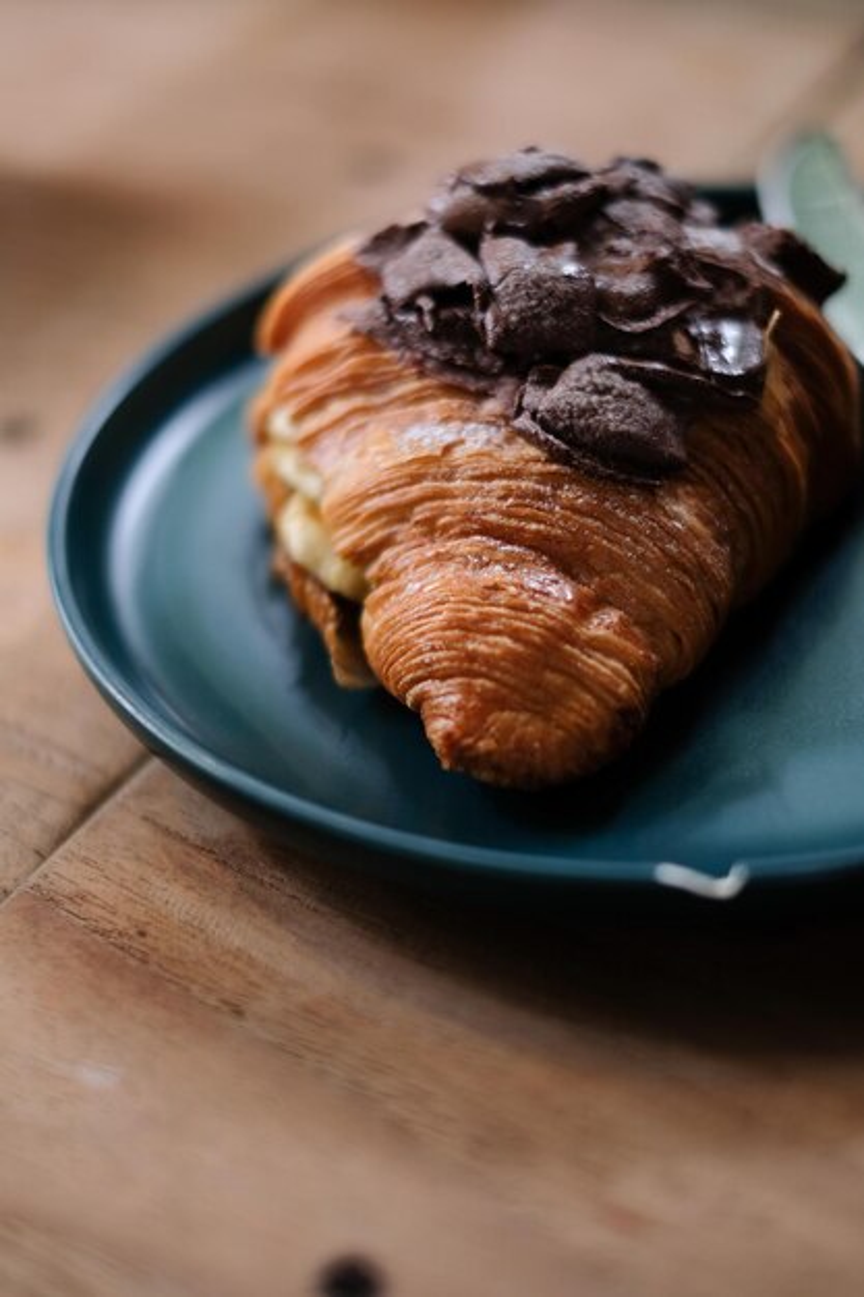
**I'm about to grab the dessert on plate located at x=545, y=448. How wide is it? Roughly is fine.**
4 in

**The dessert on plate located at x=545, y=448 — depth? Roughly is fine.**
17 in

